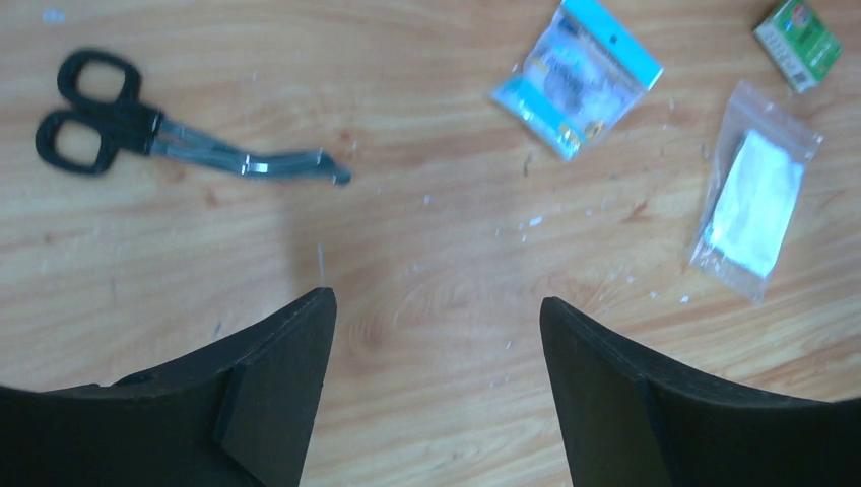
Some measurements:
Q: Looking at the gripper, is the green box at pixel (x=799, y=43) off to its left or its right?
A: Right, judging by the image.
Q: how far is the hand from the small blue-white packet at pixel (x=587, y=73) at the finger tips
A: approx 19.1 cm
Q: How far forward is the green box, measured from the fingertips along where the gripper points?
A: Looks like 22.2 cm.
